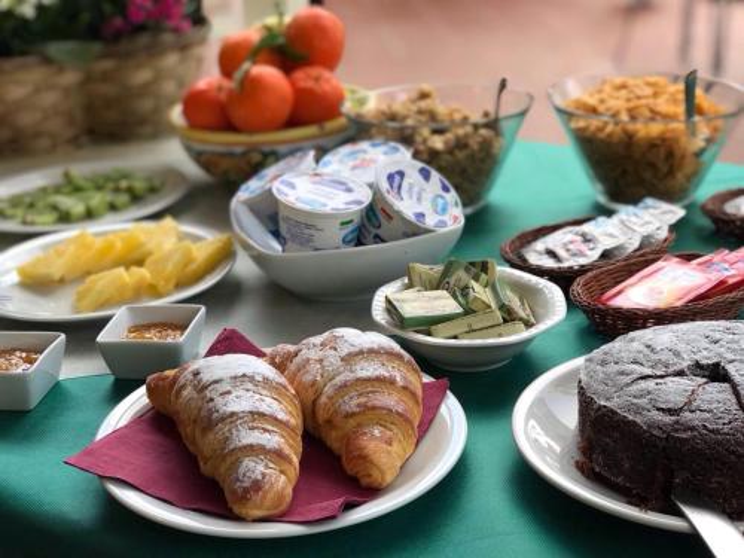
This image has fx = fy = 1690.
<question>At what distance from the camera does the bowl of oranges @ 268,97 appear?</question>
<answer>about 172 cm</answer>
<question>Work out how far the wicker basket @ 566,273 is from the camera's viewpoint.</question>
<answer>about 145 cm</answer>
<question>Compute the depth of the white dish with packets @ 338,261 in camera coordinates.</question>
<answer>about 145 cm</answer>
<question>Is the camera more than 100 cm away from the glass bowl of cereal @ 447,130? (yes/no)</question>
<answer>yes</answer>
